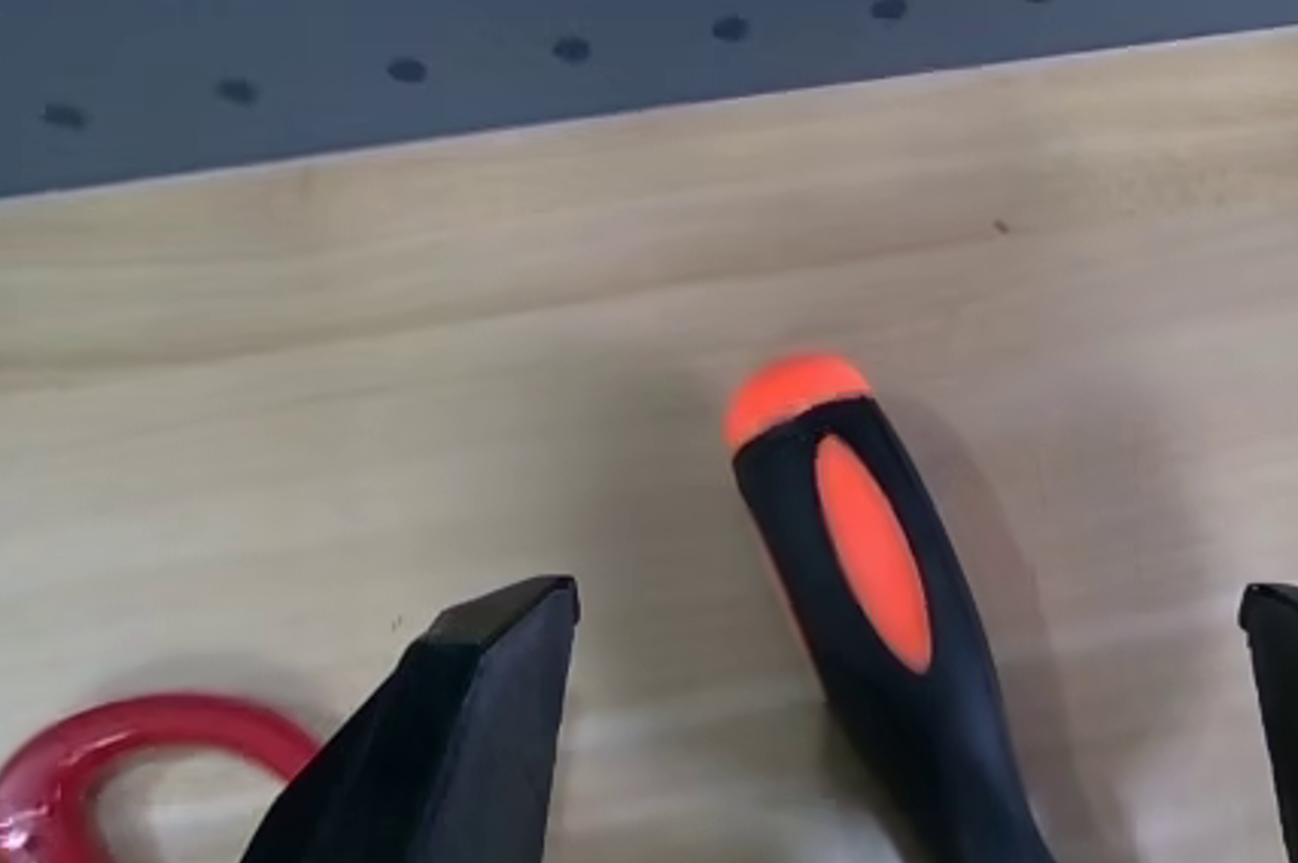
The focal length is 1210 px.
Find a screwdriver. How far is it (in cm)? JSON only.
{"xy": [840, 502], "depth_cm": 15.8}
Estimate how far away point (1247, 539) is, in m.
0.178
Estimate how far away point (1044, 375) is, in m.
0.185
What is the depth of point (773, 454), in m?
0.161
